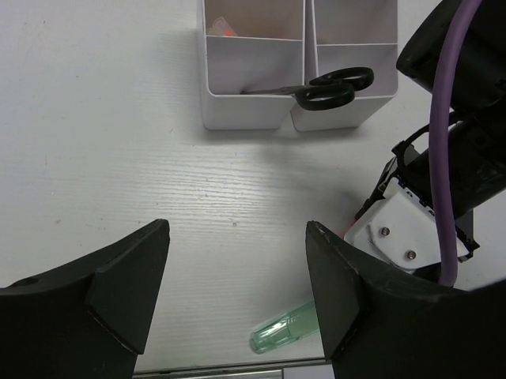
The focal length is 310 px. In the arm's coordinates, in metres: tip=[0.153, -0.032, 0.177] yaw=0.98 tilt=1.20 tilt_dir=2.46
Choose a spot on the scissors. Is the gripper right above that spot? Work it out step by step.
Scissors: at (333, 90)
Going straight down, the gripper lands at: (204, 259)
Error right in the image ≈ 0.085 m
Error up in the image ≈ 0.123 m
Image right, in the arm's axes = (cos(yaw), sin(yaw)) = (cos(0.98), sin(0.98)) = (0.557, 0.830)
Image up, in the arm's axes = (-sin(yaw), cos(yaw)) = (-0.830, 0.557)
Move = error right * image right + error up * image up = 0.085 * (0.557, 0.830) + 0.123 * (-0.830, 0.557) = (-0.055, 0.139) m
Goal = tip + move = (0.153, -0.032) + (-0.055, 0.139) = (0.098, 0.107) m
Length of the move = sqrt((-0.055)^2 + 0.139^2) = 0.149 m
Lined up (within 0.02 m)? 0.149 >= 0.02, so no
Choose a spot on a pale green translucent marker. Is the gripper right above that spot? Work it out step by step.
Pale green translucent marker: at (297, 324)
Going straight down, the gripper lands at: (204, 259)
Error right in the image ≈ 0.093 m
Error up in the image ≈ -0.061 m
Image right, in the arm's axes = (cos(yaw), sin(yaw)) = (cos(0.98), sin(0.98)) = (0.557, 0.830)
Image up, in the arm's axes = (-sin(yaw), cos(yaw)) = (-0.830, 0.557)
Move = error right * image right + error up * image up = 0.093 * (0.557, 0.830) + (-0.061) * (-0.830, 0.557) = (0.102, 0.043) m
Goal = tip + move = (0.153, -0.032) + (0.102, 0.043) = (0.255, 0.011) m
Length of the move = sqrt(0.102^2 + 0.043^2) = 0.111 m
Lined up (within 0.02 m)? 0.111 >= 0.02, so no
